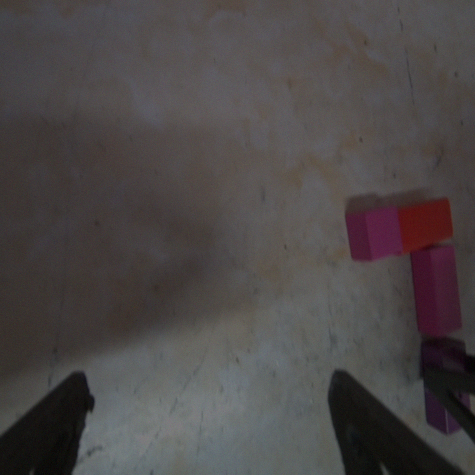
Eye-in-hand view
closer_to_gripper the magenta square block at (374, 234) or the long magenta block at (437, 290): The magenta square block.
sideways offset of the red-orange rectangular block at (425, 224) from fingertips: Right: 15.5 cm.
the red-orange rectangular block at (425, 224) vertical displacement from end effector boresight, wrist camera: Up: 0.9 cm.
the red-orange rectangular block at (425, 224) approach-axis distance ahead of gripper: 10.8 cm.
